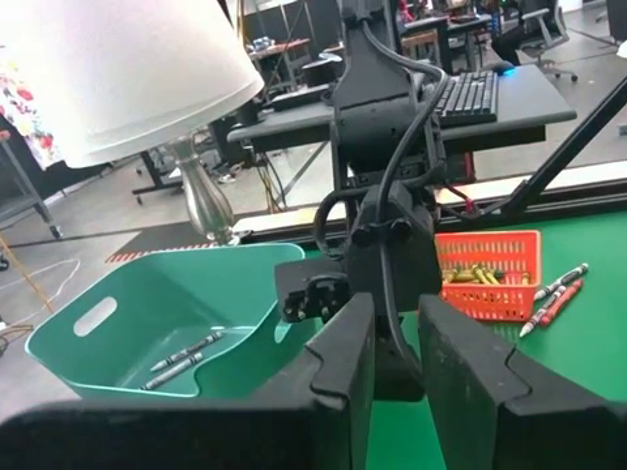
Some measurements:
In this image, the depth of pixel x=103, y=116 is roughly 18 in.
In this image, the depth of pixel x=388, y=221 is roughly 10 in.
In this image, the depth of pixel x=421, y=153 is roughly 12 in.
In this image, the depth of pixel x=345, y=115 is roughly 12 in.
